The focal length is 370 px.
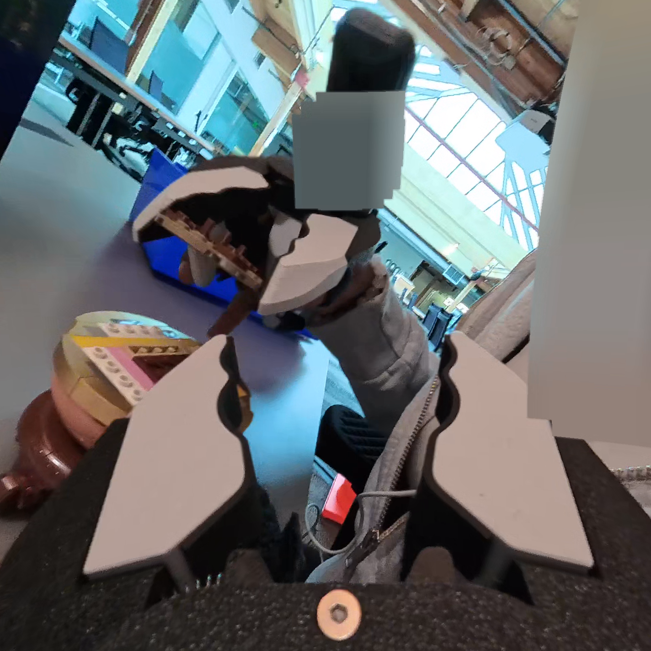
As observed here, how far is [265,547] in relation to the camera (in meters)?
0.187

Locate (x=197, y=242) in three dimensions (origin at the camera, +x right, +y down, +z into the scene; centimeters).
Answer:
(-4.4, -2.7, 13.4)

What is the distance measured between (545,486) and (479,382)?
3.3 centimetres

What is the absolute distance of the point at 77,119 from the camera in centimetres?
292.3

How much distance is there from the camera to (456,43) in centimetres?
382.6

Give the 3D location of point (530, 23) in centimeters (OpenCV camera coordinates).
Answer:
(172.2, -245.5, 324.7)

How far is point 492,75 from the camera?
3.742 m

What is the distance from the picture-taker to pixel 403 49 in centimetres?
19.7

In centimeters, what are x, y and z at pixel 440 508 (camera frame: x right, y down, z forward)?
(2.2, 3.5, 6.6)

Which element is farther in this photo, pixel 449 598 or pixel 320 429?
pixel 320 429

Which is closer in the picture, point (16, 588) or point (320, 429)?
point (16, 588)

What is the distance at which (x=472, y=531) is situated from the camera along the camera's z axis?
0.060 meters

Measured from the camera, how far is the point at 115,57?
3389 millimetres

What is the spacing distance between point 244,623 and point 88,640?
0.075 feet

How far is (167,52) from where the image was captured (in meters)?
5.046

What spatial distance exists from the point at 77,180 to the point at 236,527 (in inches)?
24.48

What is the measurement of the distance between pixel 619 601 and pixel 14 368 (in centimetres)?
25.1

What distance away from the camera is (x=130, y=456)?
7.8 cm

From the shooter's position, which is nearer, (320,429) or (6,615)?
(6,615)

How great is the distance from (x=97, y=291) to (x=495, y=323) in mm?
322

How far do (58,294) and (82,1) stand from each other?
19.316ft
